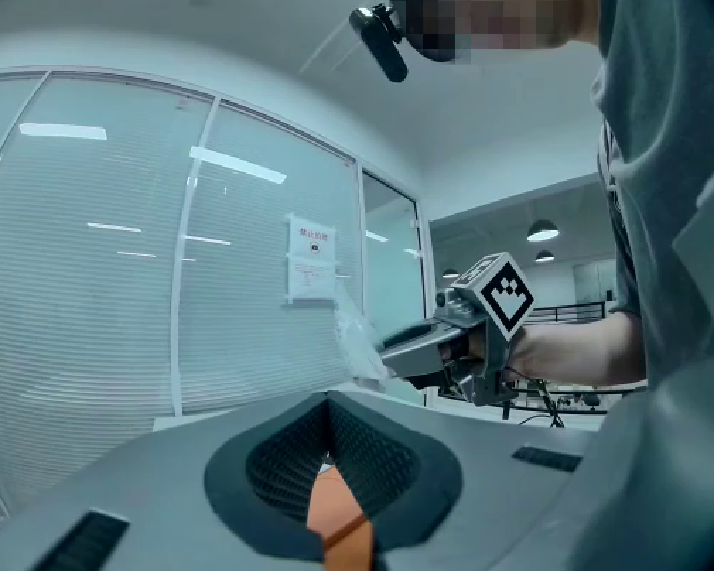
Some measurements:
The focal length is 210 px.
(1) Let me check the distance from pixel x=310, y=170 to pixel x=410, y=218. (Unit: feet) Roughly is fine.
Solution: Straight line: 4 ft.
(2) Please tell me the depth of pixel x=402, y=240 as seen from the camera. (Unit: feet) Roughly is fine.
Solution: 6 ft, roughly.
(3) whats closer to the camera pixel x=310, y=170 or pixel x=368, y=188
Solution: Pixel x=310, y=170, by the look of it.
(4) How far is pixel x=410, y=218 from where the picture was taken? (Unit: feet) Roughly is fine.
Solution: Around 7 ft.
(5) Say the depth of pixel x=398, y=127. (Unit: feet) Roughly is fine.
Solution: Close to 7 ft.
(6) I'd like the distance from the camera to pixel x=304, y=218. (Unit: feet) Roughly is fine.
Solution: That's 4 ft.
(7) If I'm looking through this camera, how far away is pixel x=344, y=224? (Unit: feet) Roughly is fine.
Solution: It's about 5 ft away.
(8) Please determine how far apart pixel x=398, y=127 and pixel x=344, y=224 are. (Unit: feet) Roughly is fine.
Solution: Just about 5 ft.
